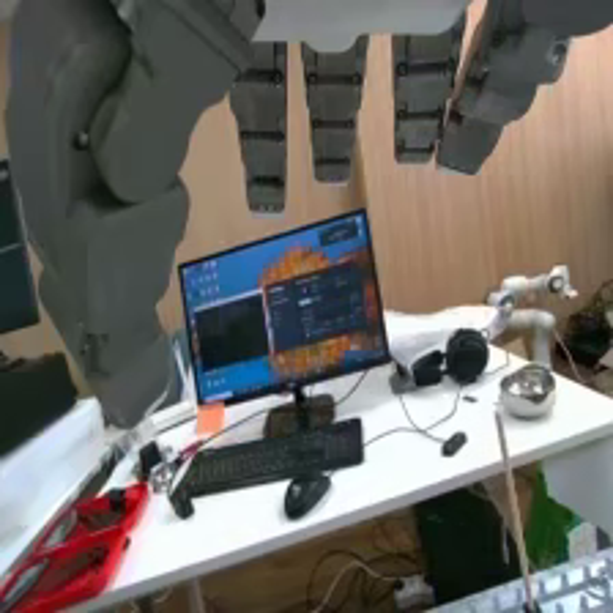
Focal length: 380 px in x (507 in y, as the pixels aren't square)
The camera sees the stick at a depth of 0.31m.
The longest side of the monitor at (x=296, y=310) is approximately 0.54m.
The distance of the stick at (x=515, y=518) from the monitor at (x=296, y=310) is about 0.76m.
